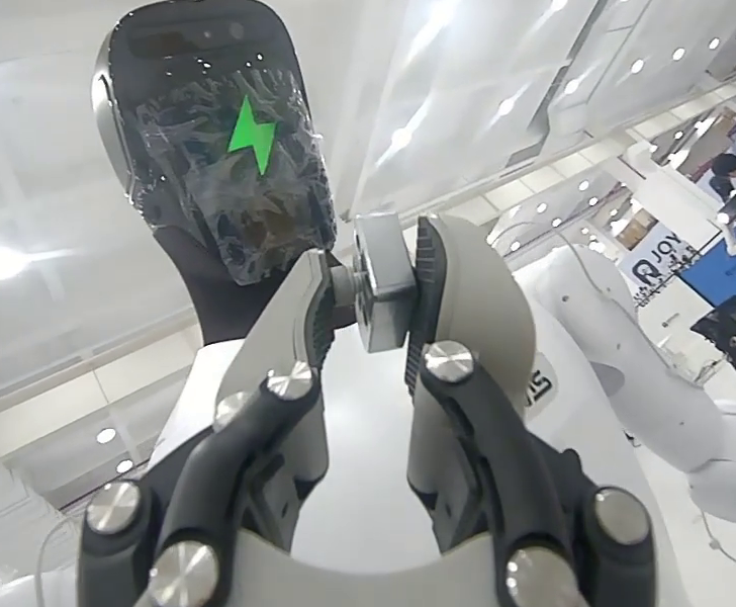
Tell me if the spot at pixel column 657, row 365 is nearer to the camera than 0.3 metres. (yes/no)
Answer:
no
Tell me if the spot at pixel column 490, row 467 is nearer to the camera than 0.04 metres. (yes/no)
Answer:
no
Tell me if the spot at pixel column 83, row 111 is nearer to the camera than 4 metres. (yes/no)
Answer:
yes
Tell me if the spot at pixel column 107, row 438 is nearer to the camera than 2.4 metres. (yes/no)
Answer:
no
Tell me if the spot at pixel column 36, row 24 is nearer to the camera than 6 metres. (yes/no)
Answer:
yes
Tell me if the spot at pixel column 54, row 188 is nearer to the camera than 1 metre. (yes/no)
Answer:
no
